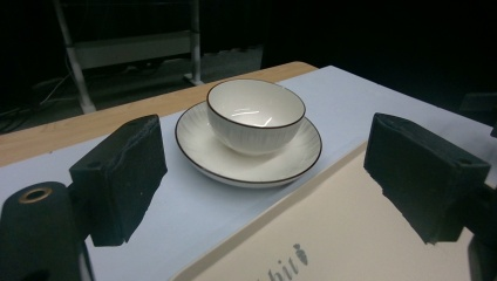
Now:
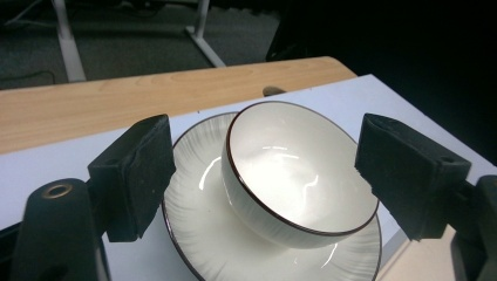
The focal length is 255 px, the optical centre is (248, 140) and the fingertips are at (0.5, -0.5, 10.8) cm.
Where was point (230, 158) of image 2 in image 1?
[213, 110]
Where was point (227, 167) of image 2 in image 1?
[212, 115]
